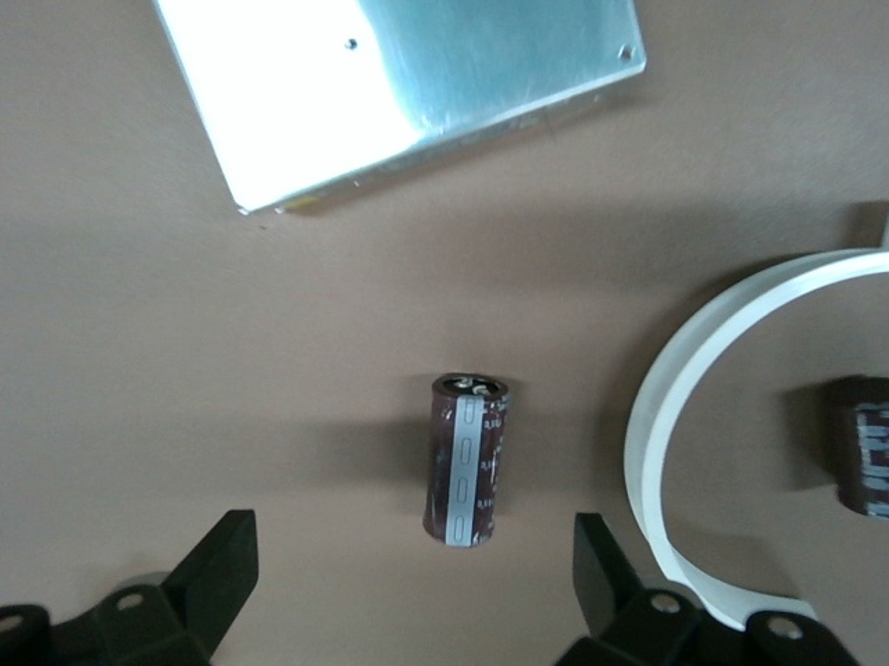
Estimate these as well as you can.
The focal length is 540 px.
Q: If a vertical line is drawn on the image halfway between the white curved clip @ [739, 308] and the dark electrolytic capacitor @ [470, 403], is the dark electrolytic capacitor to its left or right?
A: Left
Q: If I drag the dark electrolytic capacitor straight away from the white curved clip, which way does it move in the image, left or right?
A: Left
